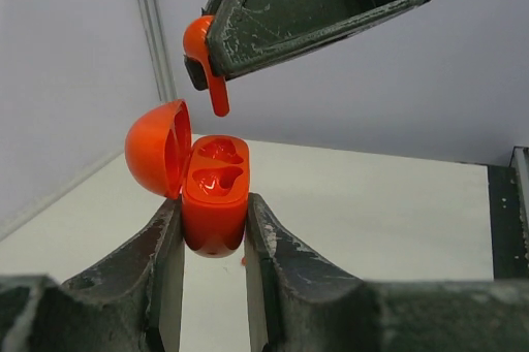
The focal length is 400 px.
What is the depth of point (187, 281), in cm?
53.1
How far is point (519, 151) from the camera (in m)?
0.690
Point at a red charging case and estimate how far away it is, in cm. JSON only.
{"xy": [207, 171], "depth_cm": 12.8}
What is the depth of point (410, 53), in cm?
71.1
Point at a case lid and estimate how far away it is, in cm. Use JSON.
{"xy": [158, 140], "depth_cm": 11.9}
